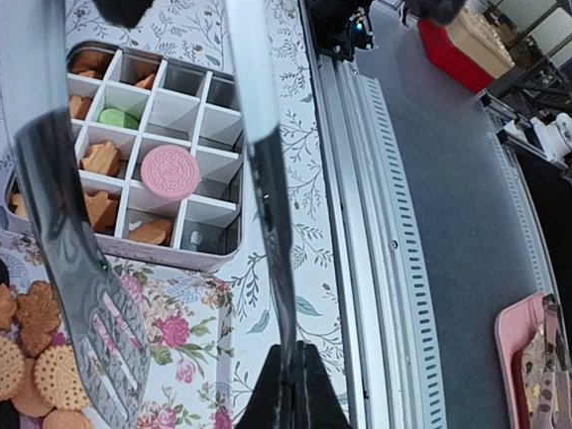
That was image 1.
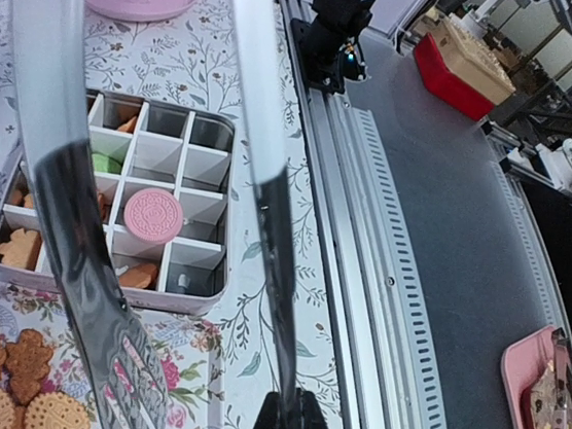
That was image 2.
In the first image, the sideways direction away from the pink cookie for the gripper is right.
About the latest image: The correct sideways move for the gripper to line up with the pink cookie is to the left.
